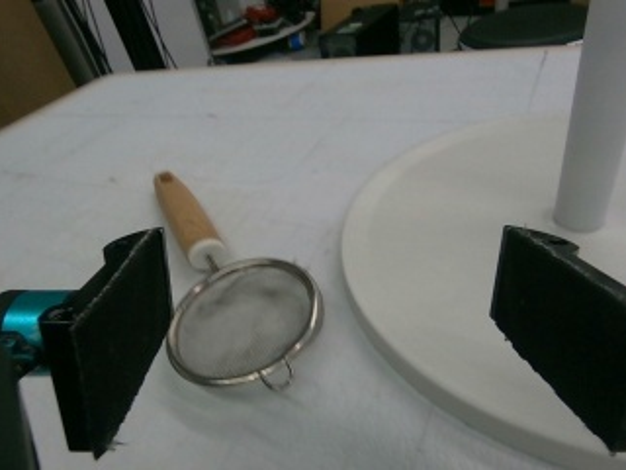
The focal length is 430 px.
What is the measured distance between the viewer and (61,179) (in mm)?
377

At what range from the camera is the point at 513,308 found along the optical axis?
0.318ft

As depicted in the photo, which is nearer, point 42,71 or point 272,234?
point 272,234

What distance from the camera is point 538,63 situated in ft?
1.15

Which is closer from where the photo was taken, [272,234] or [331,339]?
[331,339]

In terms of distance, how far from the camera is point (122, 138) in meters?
0.42

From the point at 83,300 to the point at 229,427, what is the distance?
0.360ft

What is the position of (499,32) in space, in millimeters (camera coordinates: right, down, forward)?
(443, -483, 1036)

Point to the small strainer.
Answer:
(247, 322)

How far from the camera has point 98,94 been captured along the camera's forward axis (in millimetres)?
583

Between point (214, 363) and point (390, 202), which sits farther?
point (390, 202)

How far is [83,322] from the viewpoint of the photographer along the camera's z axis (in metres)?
0.06

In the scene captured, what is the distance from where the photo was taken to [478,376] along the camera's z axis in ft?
0.46

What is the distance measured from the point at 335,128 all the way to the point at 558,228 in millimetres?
191

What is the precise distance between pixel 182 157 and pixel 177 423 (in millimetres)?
244

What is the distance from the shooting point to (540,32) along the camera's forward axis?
98.0cm

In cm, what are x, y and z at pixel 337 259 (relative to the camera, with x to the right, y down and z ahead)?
(1.2, 1.2, 21.8)

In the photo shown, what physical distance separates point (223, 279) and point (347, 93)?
0.25 metres
